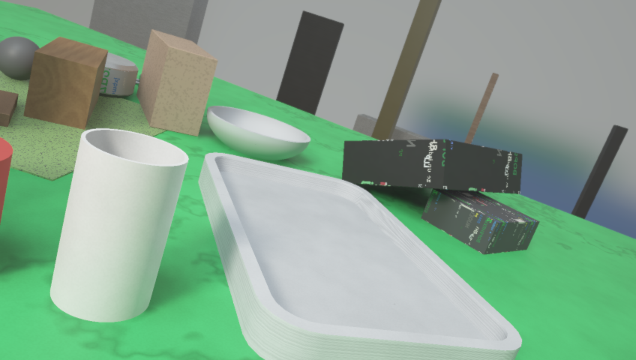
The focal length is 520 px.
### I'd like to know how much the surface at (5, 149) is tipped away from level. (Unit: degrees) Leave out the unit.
0

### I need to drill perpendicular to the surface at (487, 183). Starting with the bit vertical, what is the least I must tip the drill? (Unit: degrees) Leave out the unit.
69

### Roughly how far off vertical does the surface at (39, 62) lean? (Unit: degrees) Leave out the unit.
0

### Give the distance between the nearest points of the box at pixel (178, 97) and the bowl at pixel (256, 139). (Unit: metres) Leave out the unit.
0.005

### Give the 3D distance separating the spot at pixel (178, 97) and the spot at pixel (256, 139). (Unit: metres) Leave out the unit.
0.082

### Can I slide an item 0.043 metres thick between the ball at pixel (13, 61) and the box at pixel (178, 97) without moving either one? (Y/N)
Y

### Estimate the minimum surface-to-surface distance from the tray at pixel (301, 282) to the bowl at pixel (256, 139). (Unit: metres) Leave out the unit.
0.060

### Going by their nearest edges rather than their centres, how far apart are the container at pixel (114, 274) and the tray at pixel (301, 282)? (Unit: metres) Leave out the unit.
0.037

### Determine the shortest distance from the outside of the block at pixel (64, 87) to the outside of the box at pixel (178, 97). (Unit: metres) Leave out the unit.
0.042

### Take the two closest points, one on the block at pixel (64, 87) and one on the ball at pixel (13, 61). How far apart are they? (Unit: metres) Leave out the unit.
0.009

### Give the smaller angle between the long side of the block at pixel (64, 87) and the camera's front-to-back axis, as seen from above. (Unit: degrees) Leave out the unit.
23

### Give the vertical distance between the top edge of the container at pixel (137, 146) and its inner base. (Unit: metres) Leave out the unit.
0.062

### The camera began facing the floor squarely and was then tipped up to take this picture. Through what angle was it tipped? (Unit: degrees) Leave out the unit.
76

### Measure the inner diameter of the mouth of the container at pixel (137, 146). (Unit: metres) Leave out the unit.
0.036

